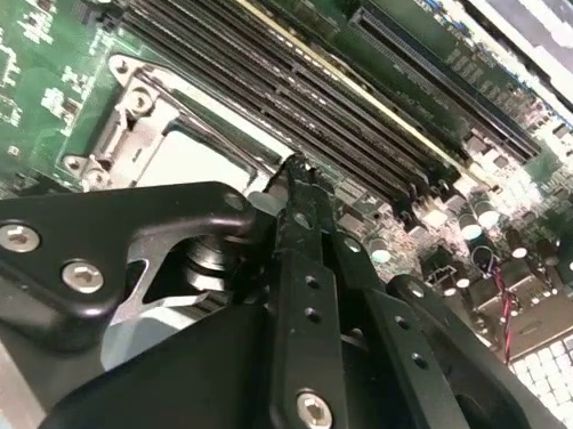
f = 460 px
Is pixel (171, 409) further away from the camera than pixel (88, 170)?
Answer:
no
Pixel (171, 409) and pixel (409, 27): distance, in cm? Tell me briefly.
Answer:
The distance of pixel (171, 409) from pixel (409, 27) is about 14.5cm.
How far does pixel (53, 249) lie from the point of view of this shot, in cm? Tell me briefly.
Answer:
From the viewpoint of this photo, pixel (53, 249) is 7.0cm away.
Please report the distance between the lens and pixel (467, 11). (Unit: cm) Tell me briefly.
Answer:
The scene depth at pixel (467, 11) is 9.0cm.
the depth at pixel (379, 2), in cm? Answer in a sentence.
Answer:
The distance from the camera to pixel (379, 2) comes out to 15.3cm.
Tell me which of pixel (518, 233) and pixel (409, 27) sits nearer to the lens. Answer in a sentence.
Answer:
From the camera's viewpoint, the closer of pixel (518, 233) and pixel (409, 27) is pixel (409, 27).
